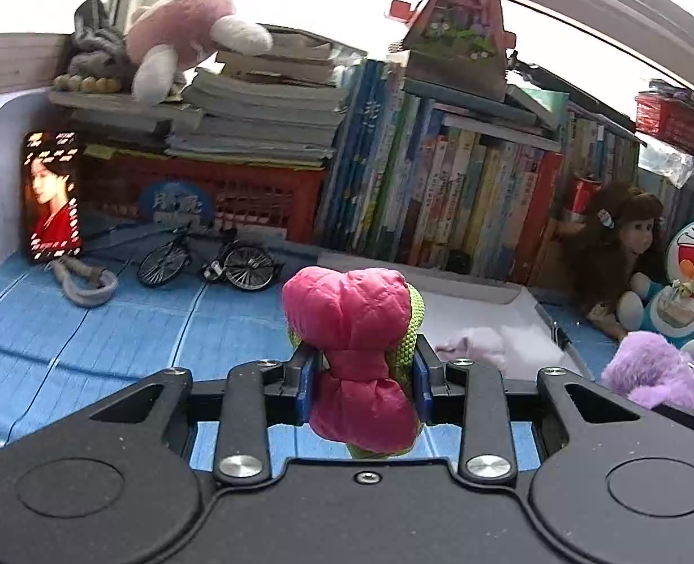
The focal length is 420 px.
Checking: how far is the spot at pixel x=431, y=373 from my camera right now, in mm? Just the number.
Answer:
111
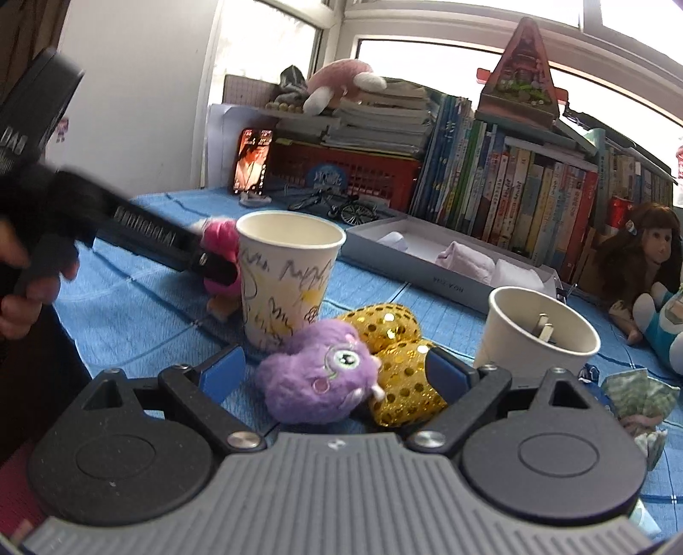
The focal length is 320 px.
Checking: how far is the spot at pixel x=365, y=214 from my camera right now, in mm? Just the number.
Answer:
611
